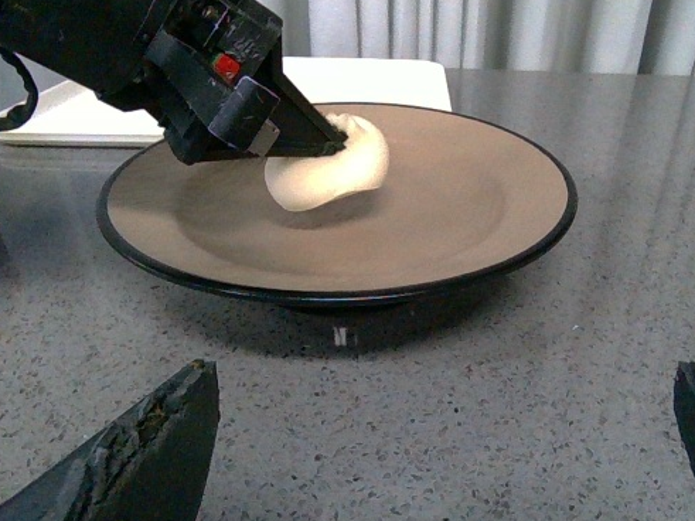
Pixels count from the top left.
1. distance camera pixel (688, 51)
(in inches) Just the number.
24.1
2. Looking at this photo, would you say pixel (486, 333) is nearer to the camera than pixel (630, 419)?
no
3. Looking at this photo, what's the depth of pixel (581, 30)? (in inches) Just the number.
25.4
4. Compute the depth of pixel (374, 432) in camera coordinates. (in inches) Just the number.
7.9
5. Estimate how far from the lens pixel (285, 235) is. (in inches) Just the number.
11.6
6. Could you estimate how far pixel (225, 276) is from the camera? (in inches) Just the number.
8.4
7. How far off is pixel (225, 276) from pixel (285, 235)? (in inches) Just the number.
3.3
